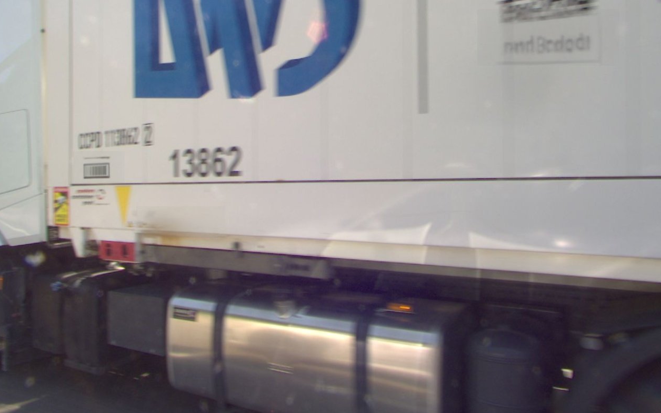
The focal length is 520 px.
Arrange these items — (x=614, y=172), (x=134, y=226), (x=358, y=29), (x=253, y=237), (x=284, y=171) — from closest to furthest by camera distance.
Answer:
(x=614, y=172) < (x=358, y=29) < (x=284, y=171) < (x=253, y=237) < (x=134, y=226)

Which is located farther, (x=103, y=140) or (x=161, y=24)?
(x=103, y=140)

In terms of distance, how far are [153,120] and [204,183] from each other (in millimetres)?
554

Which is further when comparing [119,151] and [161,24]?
[119,151]

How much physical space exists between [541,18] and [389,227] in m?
0.98

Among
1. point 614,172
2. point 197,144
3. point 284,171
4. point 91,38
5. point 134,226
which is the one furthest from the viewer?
point 91,38

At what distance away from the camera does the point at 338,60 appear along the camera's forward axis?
2347 millimetres

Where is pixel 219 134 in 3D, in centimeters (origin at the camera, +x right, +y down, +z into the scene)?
(-59, -36, 266)

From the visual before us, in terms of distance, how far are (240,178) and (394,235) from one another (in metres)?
0.88

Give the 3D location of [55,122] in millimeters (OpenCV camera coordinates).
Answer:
(-1902, -555, 3425)

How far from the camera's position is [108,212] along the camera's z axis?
314 cm

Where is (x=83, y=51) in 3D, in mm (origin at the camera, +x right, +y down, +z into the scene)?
(-1641, -991, 3292)

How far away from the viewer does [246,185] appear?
2.59m

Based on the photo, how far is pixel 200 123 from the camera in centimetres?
275

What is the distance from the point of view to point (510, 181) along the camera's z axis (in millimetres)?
2055

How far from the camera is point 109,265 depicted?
166 inches

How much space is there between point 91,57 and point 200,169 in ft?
4.09

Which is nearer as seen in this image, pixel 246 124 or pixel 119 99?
pixel 246 124

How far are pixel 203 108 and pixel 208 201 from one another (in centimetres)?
48

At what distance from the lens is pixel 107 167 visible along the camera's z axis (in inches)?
123

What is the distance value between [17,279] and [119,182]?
52.4 inches

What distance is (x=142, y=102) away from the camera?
297cm

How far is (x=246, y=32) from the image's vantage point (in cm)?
259
